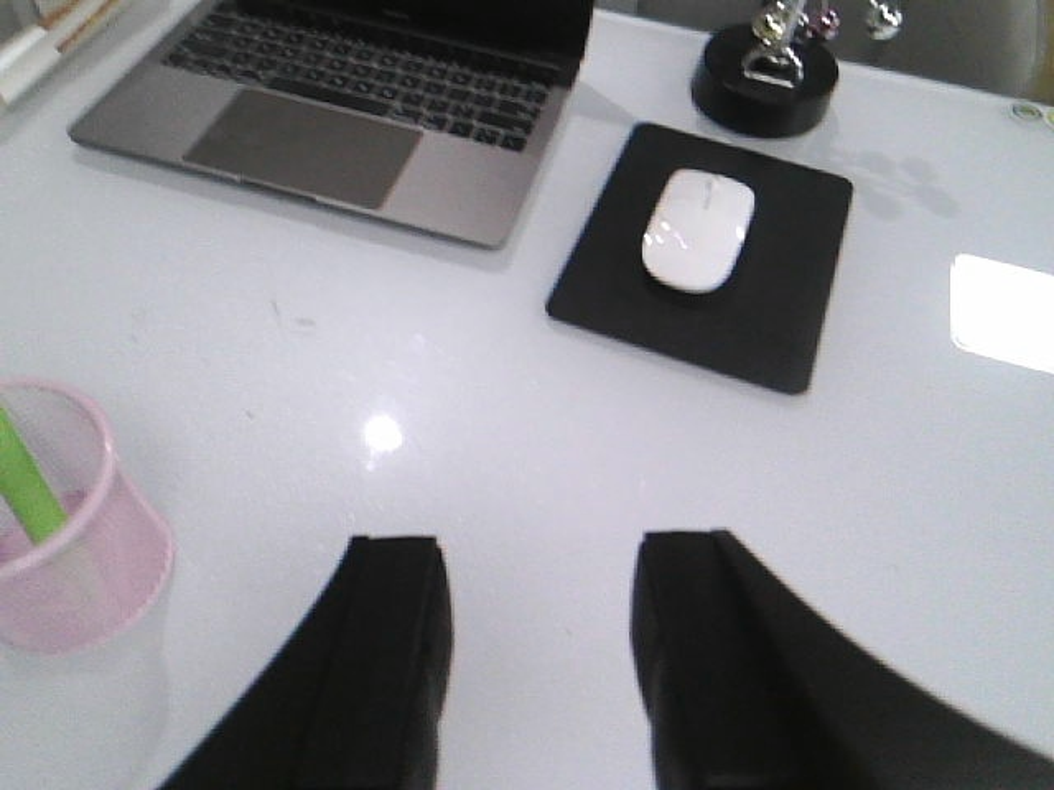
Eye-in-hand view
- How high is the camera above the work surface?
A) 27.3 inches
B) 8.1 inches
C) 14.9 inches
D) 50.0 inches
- C
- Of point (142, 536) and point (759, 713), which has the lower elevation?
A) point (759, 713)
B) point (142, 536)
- B
